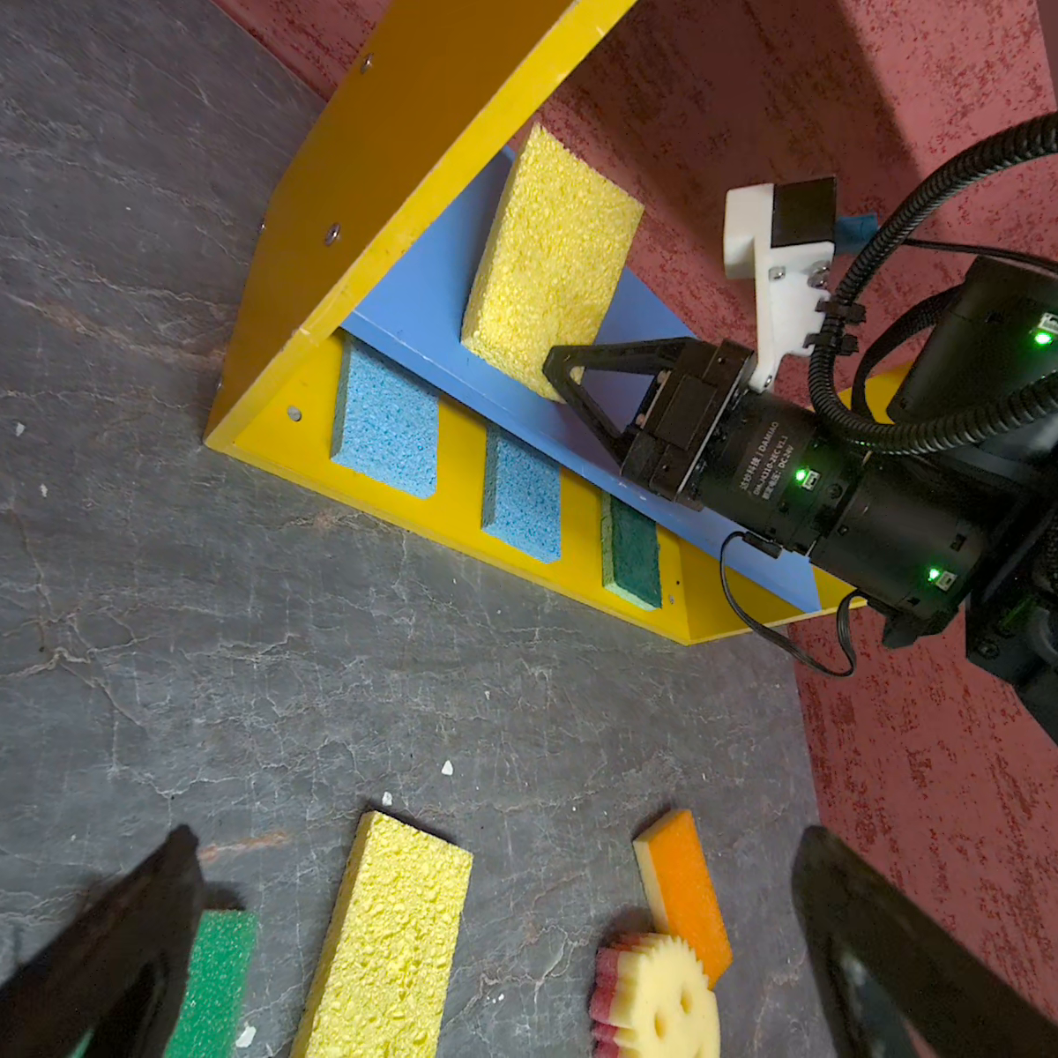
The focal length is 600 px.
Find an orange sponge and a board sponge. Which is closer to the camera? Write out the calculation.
Orange sponge: pixel (666, 850), depth ≈ 48.7 cm
Board sponge: pixel (566, 218), depth ≈ 31.6 cm
Depths: 31.6 < 48.7
Closer to the camera: board sponge
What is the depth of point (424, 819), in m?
0.363
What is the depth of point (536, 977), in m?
0.383
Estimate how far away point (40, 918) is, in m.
0.233
